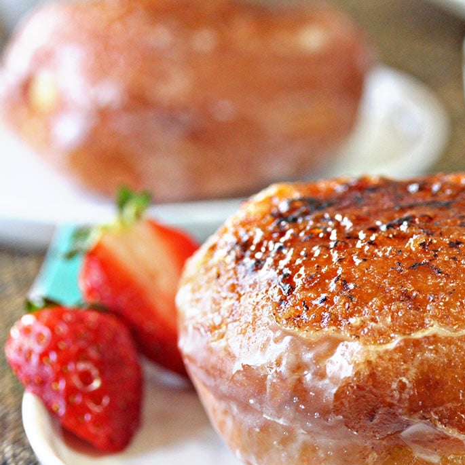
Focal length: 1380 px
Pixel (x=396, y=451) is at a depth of 0.240 metres.
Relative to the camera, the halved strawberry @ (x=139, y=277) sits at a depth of 0.294 metres.
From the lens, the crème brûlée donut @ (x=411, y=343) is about 0.235 metres away.
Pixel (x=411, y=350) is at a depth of 0.235 metres.
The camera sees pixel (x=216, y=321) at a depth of 0.251 metres.
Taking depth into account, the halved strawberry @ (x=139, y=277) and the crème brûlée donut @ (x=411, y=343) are 0.083 metres apart.
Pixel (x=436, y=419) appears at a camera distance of 0.235 metres.
